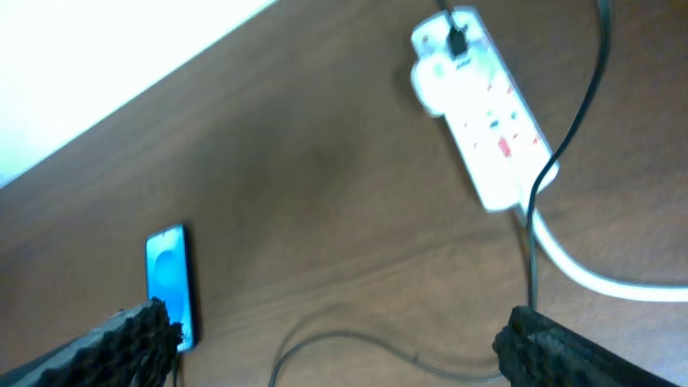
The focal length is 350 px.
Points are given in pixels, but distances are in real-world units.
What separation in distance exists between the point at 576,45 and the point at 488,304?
0.259 m

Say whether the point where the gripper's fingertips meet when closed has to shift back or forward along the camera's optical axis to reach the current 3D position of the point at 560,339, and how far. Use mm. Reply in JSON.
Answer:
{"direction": "back", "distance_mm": 21}

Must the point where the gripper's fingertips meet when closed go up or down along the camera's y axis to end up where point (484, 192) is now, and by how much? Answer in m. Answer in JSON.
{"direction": "up", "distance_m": 0.034}

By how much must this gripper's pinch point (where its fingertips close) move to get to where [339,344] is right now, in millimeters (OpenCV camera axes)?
(-2, 122, 263)

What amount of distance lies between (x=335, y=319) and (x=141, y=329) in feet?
0.997

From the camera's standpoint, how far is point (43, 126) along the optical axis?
61.1 cm

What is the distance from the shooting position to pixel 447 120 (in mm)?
342

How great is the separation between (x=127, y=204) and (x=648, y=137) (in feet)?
2.155

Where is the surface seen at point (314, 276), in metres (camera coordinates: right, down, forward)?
(-0.029, 0.094, 0.387)

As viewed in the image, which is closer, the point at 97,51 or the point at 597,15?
the point at 597,15

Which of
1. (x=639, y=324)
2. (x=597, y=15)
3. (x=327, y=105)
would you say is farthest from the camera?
(x=327, y=105)

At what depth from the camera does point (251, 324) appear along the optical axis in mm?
407

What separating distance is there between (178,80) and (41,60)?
7.18 inches

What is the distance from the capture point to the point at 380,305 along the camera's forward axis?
0.350 metres

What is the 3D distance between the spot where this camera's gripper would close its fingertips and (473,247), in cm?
26.4

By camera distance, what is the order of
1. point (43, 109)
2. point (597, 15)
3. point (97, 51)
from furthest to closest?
1. point (43, 109)
2. point (97, 51)
3. point (597, 15)

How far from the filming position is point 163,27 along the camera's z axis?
0.508 meters

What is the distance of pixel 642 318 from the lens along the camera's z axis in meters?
0.266

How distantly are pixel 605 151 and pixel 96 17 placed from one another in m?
0.620

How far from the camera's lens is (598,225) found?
0.290m

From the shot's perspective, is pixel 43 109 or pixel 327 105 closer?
pixel 327 105

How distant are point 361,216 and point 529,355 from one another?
300 millimetres

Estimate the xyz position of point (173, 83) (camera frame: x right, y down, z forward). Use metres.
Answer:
(-0.278, -0.181, 0.576)

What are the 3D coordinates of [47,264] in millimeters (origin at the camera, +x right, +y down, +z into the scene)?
(-513, 128, 604)

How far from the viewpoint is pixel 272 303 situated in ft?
1.315

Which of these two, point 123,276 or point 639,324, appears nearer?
point 639,324

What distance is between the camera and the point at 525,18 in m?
0.356
